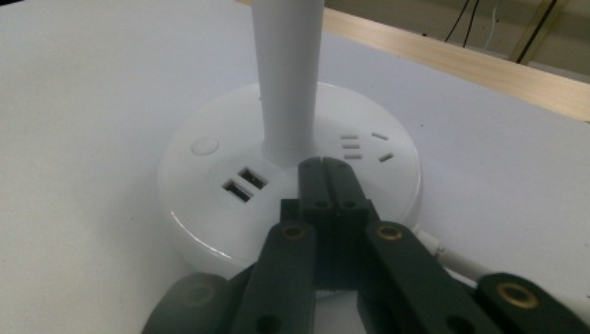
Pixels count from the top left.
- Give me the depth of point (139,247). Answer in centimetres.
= 13.4
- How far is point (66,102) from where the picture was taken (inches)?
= 8.3
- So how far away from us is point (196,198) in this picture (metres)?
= 0.116
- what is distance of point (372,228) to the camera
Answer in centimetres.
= 7.1
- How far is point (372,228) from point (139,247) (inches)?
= 4.3
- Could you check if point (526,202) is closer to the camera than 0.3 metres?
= Yes.
